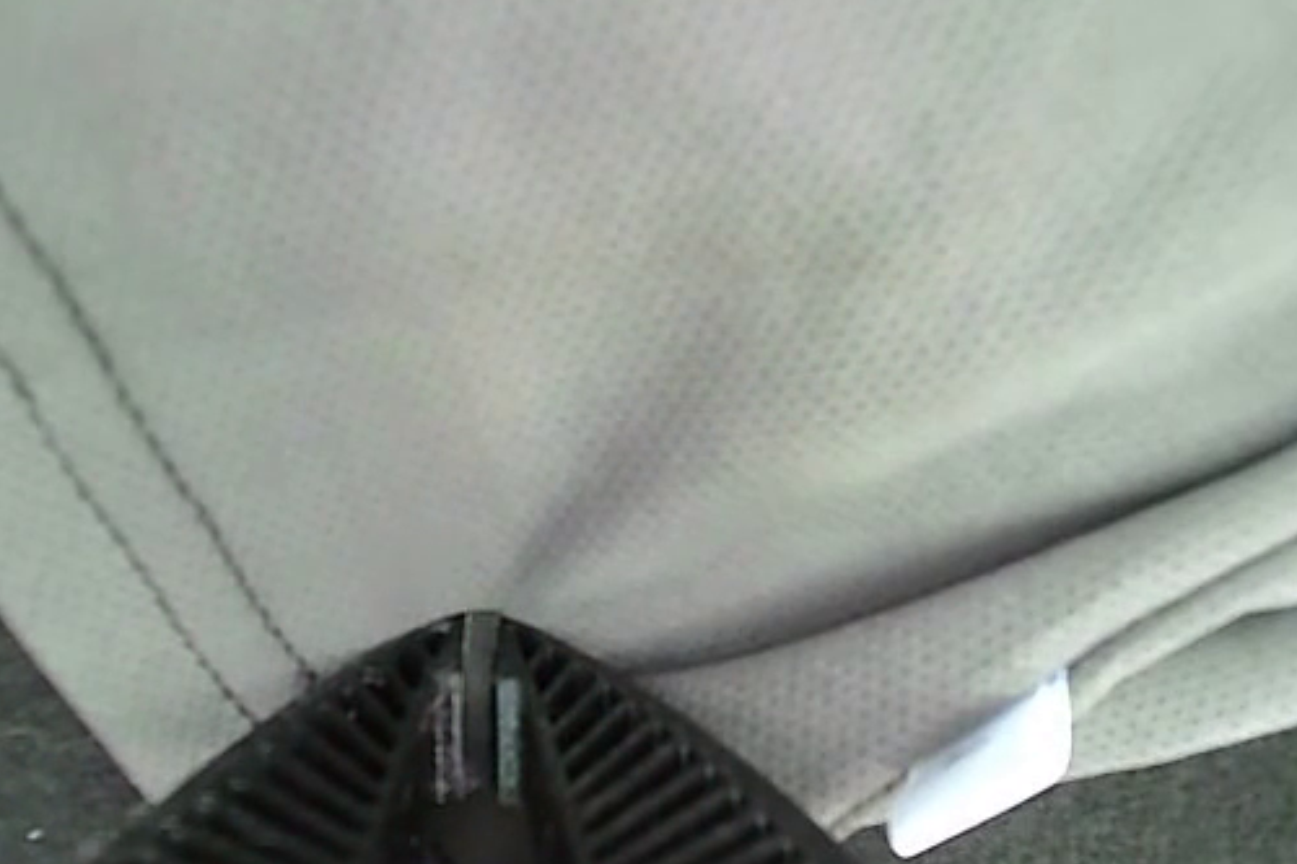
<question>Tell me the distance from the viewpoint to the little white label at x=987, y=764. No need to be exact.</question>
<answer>Somewhere near 16 centimetres.</answer>
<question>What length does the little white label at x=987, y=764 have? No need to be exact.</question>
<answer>Approximately 3 centimetres.</answer>
